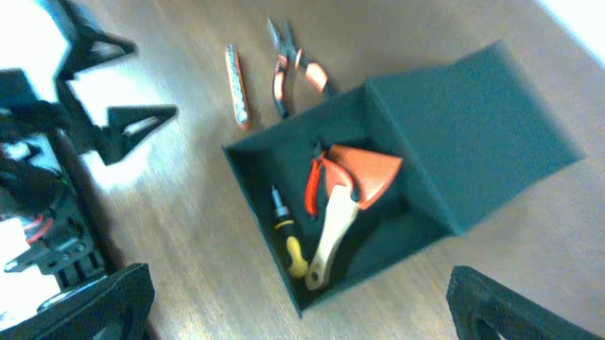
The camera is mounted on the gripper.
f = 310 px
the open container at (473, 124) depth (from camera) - 41.7 centimeters
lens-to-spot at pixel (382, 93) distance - 37.0 centimeters
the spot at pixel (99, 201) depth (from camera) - 41.8 centimeters
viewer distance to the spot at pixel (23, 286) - 38.8 centimeters
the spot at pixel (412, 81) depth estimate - 40.5 centimeters
